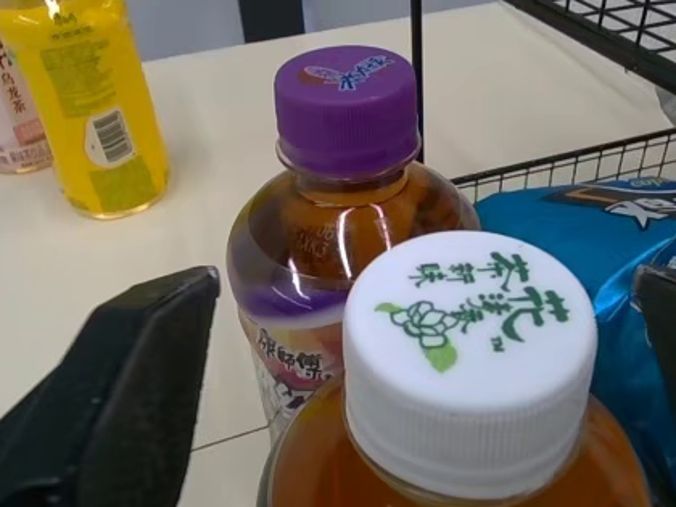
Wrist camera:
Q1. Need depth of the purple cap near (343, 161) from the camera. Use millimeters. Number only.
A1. 123

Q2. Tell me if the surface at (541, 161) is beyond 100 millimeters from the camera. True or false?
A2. true

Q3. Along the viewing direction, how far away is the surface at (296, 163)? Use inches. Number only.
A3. 5.1

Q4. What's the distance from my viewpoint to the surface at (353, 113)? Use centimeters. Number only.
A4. 11.7

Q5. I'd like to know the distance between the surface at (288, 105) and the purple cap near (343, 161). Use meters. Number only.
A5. 0.015

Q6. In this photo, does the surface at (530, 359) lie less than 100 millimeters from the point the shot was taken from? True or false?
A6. true

